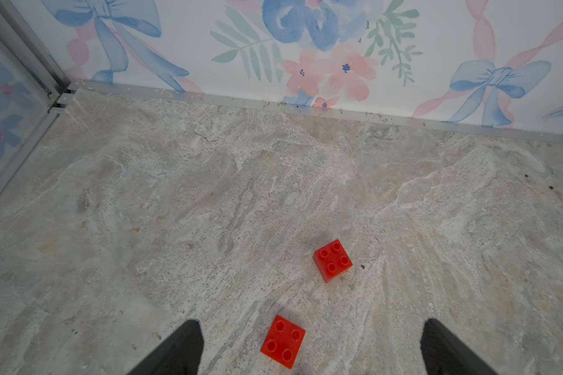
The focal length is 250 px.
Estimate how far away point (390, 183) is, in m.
0.35
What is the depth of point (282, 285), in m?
0.27
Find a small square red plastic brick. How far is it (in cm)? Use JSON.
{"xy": [284, 336], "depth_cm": 22.7}
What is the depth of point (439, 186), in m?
0.36
